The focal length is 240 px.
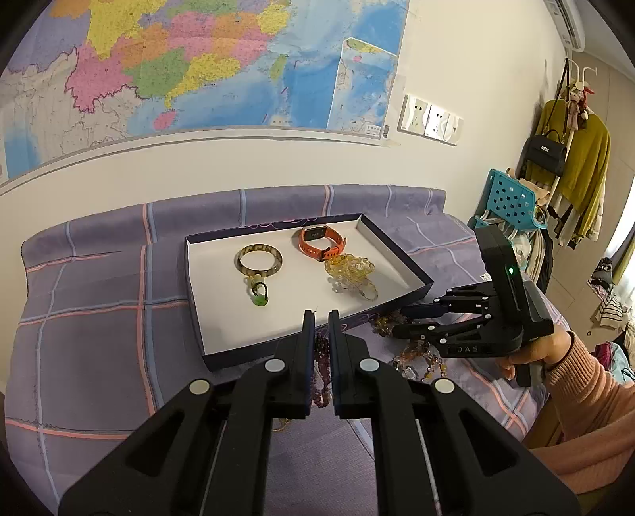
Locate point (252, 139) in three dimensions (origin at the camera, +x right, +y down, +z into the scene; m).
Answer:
(-0.108, -0.192, 0.356)

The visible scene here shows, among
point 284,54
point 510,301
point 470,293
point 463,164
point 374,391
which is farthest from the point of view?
point 463,164

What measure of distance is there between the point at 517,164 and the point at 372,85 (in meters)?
1.017

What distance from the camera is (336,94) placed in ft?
1.189

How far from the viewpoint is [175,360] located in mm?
192

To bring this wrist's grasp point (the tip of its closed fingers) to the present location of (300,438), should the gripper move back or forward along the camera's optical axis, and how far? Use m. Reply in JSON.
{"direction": "forward", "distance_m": 0.033}

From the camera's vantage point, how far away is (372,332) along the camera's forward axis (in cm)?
26.9

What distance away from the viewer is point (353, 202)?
0.504 meters

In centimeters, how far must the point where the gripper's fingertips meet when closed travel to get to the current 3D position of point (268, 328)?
13.6

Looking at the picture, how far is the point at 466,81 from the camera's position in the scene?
0.445 metres

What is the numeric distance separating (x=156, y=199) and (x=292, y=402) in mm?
398

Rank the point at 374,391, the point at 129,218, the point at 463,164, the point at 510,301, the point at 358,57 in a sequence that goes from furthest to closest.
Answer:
1. the point at 463,164
2. the point at 358,57
3. the point at 129,218
4. the point at 510,301
5. the point at 374,391

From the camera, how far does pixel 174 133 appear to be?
28.6 centimetres

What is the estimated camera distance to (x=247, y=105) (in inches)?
12.40

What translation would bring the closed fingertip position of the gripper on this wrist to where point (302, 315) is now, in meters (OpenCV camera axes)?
(-0.019, 0.032, 0.140)

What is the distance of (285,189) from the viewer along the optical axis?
43.1 centimetres

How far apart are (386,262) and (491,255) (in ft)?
0.721

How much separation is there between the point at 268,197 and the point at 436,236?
13.86 inches

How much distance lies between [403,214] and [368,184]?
138 mm

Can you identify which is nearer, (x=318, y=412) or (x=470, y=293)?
(x=318, y=412)

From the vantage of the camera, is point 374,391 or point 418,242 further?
point 418,242

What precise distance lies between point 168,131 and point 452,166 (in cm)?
72.6

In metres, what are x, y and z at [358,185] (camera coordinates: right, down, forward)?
(0.086, -0.155, 0.510)

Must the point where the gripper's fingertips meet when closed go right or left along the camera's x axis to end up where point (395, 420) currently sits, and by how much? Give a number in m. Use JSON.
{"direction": "right", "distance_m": 0.021}

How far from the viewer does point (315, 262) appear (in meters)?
0.348

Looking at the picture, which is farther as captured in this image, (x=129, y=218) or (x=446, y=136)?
(x=446, y=136)

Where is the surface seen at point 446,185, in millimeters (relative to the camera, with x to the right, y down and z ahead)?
(399, -223, 668)
